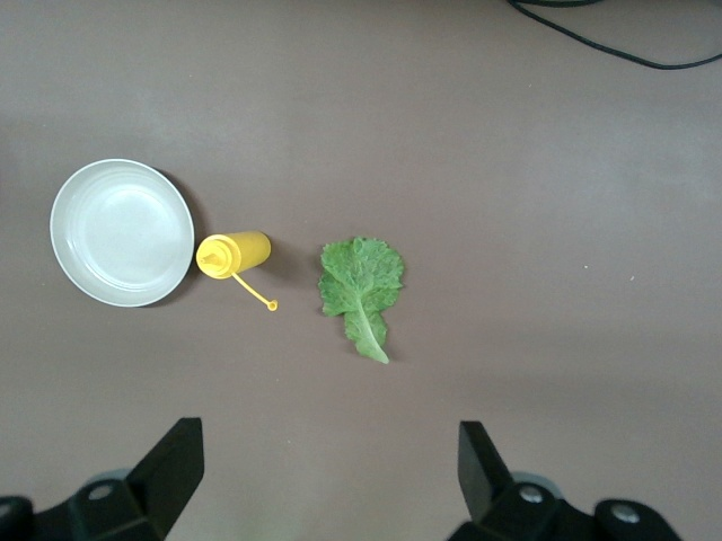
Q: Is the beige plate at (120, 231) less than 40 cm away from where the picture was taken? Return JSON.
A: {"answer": false}
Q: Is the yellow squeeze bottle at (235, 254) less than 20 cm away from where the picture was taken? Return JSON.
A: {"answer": false}
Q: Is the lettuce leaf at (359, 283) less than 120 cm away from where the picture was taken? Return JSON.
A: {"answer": true}
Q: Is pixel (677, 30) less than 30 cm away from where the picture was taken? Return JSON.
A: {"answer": false}
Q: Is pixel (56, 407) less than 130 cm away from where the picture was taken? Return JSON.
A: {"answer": true}
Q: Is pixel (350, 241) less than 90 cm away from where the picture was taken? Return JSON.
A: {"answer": true}
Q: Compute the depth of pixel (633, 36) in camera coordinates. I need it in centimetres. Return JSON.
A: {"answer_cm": 54.5}
